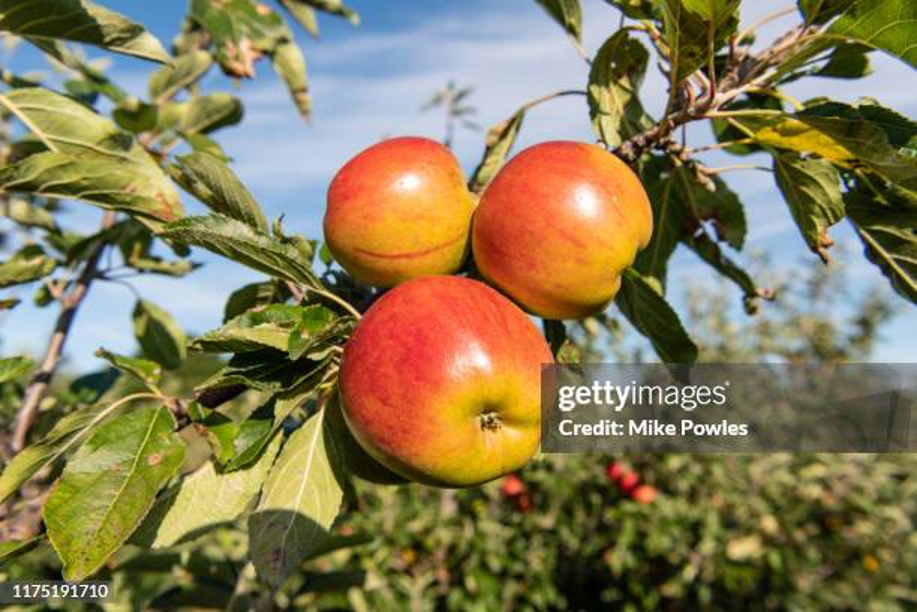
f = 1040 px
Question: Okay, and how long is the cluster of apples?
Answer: 5 inches.

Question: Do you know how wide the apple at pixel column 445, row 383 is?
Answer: 3 inches.

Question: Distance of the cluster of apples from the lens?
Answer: 14 inches.

